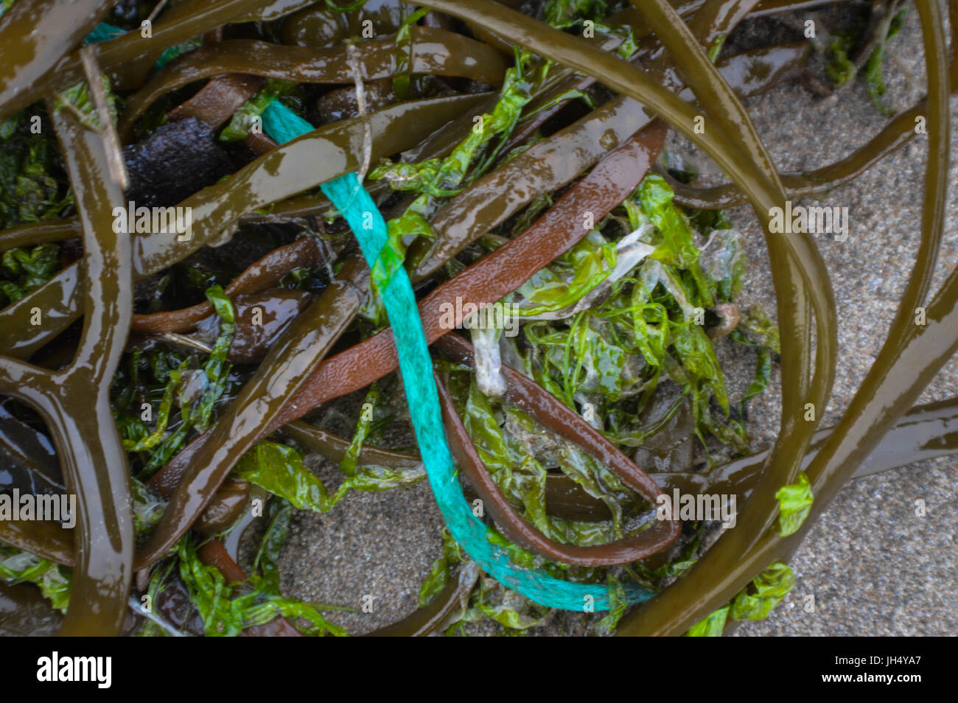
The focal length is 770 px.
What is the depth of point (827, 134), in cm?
34.9
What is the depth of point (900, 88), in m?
0.35
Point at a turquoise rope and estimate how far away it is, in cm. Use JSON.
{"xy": [427, 392], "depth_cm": 29.1}
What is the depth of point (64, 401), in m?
0.29
